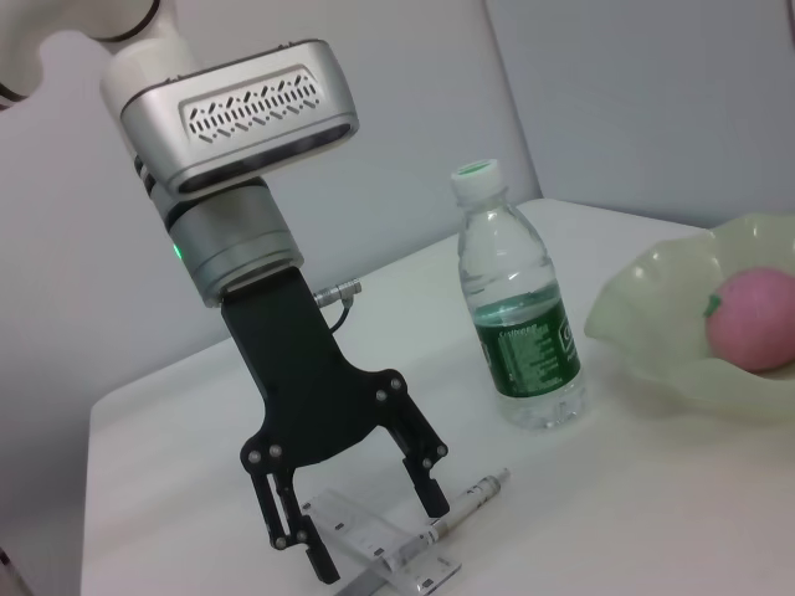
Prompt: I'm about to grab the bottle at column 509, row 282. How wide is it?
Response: 2.3 inches

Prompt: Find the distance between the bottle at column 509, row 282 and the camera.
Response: 18.1 inches

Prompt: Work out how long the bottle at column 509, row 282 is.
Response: 7.0 inches

